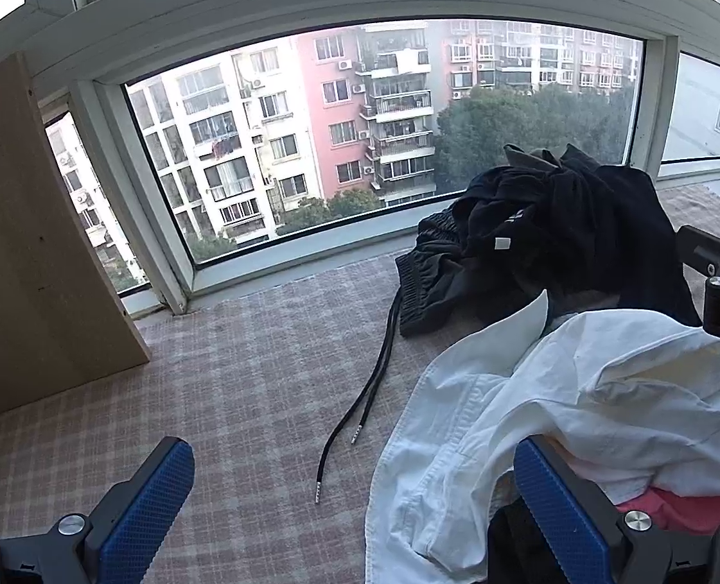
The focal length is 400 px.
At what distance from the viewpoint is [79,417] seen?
391 mm

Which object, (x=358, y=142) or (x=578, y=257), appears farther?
(x=358, y=142)

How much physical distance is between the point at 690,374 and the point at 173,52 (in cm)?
52.3

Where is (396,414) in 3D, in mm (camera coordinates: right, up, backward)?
(35, -117, -362)

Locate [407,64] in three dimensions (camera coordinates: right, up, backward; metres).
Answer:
(0.062, 0.299, -0.453)

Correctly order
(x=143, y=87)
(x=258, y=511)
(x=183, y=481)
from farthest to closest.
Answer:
1. (x=143, y=87)
2. (x=258, y=511)
3. (x=183, y=481)

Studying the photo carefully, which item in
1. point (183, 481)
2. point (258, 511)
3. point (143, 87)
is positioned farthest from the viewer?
point (143, 87)

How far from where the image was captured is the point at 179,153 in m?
0.439

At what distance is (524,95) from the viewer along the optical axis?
520 mm

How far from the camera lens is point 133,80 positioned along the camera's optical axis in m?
0.350

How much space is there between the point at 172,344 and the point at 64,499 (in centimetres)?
24.7

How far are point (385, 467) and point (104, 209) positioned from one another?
1.503 feet

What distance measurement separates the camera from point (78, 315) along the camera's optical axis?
15.11 inches

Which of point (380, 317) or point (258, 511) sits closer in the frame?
point (258, 511)

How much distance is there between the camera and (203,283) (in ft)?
1.735

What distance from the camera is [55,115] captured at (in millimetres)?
319

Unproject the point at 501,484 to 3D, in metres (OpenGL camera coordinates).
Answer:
(0.106, -0.141, -0.253)

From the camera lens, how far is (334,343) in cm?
44.0

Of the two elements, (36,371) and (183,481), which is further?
(36,371)

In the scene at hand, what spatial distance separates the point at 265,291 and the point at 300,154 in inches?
7.45

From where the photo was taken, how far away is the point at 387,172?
1.805ft

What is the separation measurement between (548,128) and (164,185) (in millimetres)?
595

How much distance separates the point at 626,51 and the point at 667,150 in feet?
1.045
